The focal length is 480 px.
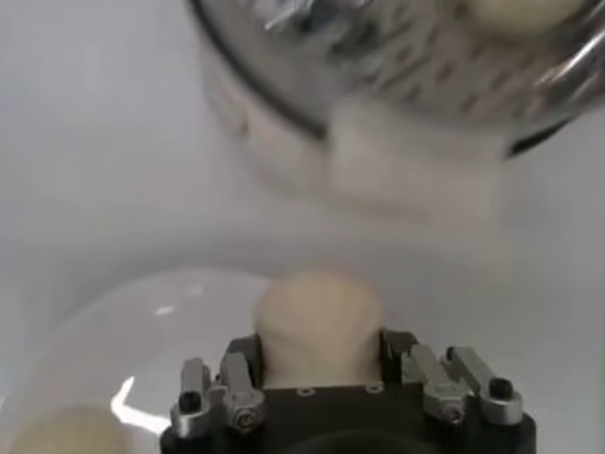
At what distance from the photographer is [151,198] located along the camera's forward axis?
396 mm

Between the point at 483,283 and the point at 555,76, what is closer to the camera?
the point at 555,76

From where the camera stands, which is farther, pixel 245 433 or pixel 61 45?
pixel 61 45

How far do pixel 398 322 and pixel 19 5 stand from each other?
1.395 ft

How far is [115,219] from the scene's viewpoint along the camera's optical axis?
38.9cm

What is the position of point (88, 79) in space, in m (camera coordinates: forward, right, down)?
(0.404, -0.182, -0.125)

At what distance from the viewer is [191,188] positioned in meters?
0.402

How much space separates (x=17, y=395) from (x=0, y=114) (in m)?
0.225

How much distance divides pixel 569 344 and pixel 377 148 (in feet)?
1.059

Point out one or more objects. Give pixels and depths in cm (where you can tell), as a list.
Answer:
- steamer (410, 79): 28.4 cm
- held baozi (316, 321)

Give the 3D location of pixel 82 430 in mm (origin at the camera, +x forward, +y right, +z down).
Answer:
(353, -165, 153)

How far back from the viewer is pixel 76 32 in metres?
0.409

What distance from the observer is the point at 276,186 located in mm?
413

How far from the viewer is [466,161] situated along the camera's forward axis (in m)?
0.222

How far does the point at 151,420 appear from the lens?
36.4 cm

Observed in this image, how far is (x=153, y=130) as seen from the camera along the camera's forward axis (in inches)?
15.94

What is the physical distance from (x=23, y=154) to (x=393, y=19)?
1.007ft

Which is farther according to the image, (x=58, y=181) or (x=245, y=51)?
(x=58, y=181)
